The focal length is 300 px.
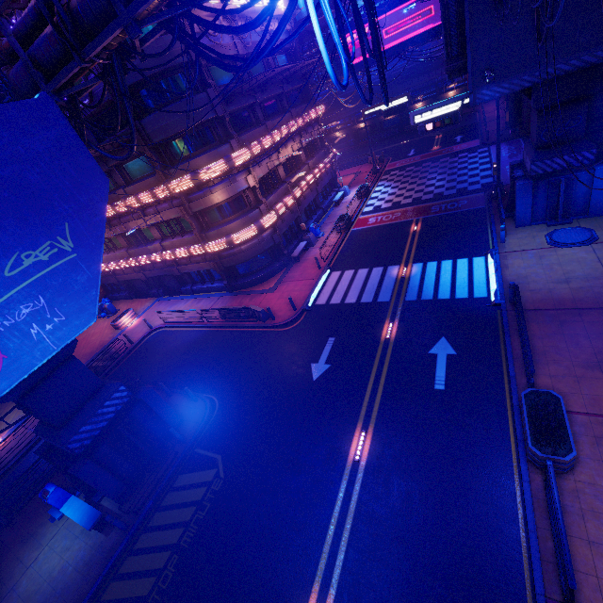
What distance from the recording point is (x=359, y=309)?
701 inches

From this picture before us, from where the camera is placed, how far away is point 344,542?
9.14m

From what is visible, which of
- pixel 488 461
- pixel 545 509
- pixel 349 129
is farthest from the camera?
pixel 349 129

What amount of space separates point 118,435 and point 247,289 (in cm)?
1420

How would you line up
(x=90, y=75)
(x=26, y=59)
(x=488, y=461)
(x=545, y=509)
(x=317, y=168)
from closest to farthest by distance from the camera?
1. (x=545, y=509)
2. (x=488, y=461)
3. (x=26, y=59)
4. (x=90, y=75)
5. (x=317, y=168)

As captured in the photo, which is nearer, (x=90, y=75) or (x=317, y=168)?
(x=90, y=75)

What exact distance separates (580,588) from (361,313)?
40.9ft

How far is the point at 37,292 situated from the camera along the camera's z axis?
8727 mm

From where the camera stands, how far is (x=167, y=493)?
41.5 feet

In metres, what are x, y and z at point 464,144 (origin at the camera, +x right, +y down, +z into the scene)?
(19.03, -18.26, 35.09)

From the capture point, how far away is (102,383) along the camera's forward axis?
1302 cm

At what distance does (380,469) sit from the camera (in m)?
10.4

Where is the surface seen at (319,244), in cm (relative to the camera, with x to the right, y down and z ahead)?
(164, -508, 2684)

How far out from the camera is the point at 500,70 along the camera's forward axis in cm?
1419

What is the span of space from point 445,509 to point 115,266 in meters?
31.7

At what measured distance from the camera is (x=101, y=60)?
32.7ft

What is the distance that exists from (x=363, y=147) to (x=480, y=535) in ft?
190

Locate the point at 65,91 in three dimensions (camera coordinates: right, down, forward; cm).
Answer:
(-854, -759, 1091)

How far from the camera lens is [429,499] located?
9219 mm

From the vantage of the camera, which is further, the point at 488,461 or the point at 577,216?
the point at 577,216

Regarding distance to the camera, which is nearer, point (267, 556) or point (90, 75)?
point (267, 556)

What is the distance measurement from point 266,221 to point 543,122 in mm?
17013

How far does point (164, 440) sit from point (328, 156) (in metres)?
30.0
